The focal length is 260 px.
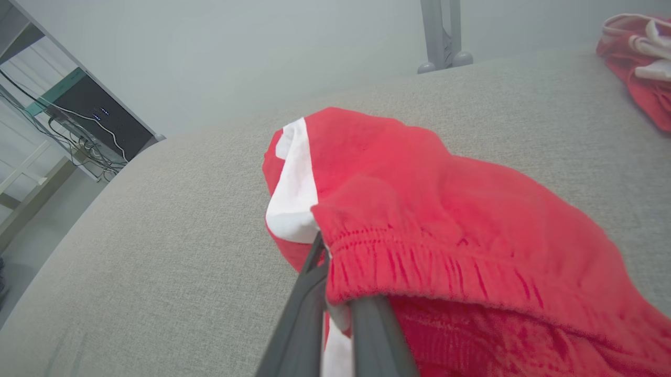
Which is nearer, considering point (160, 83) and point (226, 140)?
point (226, 140)

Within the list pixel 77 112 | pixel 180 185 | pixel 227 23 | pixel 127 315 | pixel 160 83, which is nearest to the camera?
pixel 127 315

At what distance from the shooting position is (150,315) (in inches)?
8.55

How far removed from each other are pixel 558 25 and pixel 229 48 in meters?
0.663

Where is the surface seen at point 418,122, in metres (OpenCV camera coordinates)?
(0.080, -0.062, 0.248)

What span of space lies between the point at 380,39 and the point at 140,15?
21.72 inches

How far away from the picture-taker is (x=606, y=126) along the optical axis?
6.71 inches

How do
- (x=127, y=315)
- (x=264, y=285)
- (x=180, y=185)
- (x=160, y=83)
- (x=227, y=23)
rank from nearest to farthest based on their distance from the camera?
(x=264, y=285) → (x=127, y=315) → (x=180, y=185) → (x=227, y=23) → (x=160, y=83)

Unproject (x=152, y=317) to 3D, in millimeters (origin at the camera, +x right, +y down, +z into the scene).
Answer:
(-156, 111, 215)

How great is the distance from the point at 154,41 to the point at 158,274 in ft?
2.104

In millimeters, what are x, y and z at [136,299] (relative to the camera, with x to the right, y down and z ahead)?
(-186, 106, 236)

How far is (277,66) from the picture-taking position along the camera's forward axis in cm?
61.3

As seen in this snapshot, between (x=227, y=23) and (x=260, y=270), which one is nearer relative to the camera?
(x=260, y=270)

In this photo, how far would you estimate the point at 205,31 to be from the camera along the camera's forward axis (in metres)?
0.579

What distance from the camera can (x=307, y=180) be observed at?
0.158 meters

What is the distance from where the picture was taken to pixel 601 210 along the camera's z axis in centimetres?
13.7

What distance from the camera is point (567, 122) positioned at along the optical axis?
0.609ft

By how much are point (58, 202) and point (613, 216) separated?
2.097 metres

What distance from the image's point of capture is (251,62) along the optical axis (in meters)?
0.618

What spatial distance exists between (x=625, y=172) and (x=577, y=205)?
0.128 ft

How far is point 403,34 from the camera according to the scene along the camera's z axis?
0.502 meters

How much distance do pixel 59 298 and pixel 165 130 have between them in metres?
0.688

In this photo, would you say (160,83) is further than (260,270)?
Yes
